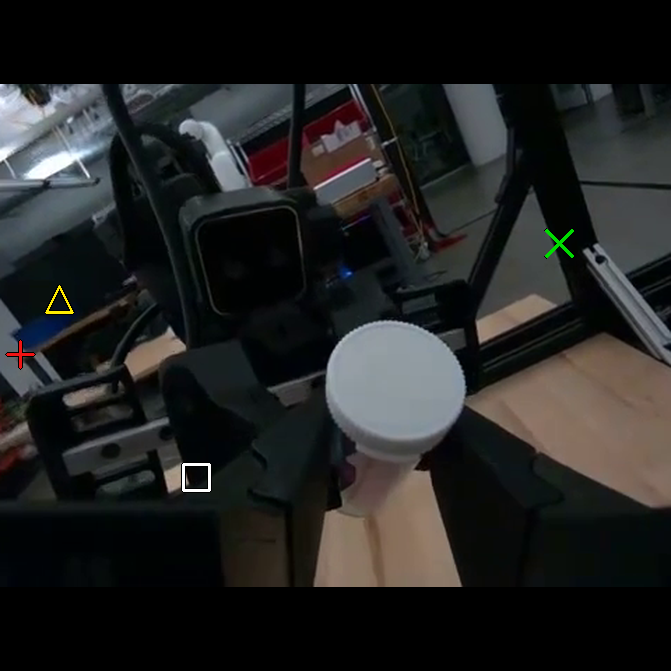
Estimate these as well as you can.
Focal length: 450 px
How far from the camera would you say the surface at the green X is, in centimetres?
Roughly 50.6cm
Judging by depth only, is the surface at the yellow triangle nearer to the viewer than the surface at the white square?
Nope
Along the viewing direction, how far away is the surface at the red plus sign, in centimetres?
Roughly 434.8cm
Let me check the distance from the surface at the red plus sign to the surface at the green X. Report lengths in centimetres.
Roughly 504.7cm
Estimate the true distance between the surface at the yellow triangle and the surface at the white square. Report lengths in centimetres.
Roughly 502.7cm
